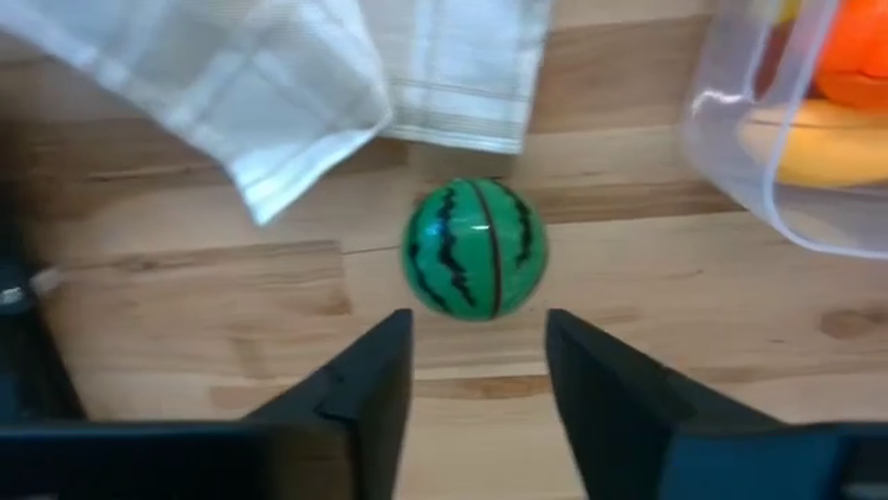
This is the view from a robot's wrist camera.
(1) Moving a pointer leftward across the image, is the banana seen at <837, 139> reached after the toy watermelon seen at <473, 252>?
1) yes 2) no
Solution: 2)
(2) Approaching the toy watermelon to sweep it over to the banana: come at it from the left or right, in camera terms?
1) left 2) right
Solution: 1)
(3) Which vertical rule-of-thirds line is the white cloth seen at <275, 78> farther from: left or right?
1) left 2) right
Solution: 2)
